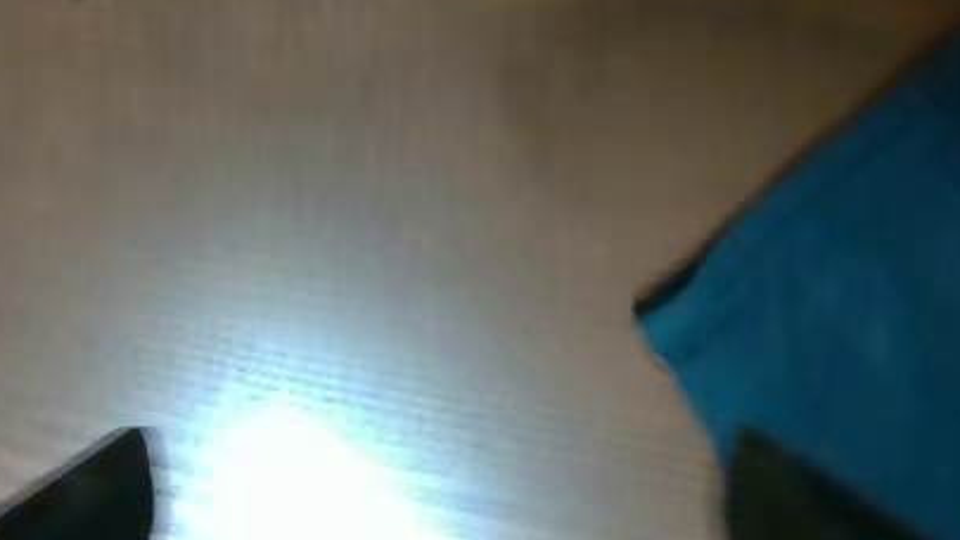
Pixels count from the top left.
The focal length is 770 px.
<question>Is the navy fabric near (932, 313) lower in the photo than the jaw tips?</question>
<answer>no</answer>
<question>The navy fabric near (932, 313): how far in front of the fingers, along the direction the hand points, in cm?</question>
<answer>10.8cm</answer>
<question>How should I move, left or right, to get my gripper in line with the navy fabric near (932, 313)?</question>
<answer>right</answer>
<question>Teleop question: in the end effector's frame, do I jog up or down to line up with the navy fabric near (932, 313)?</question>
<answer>down</answer>
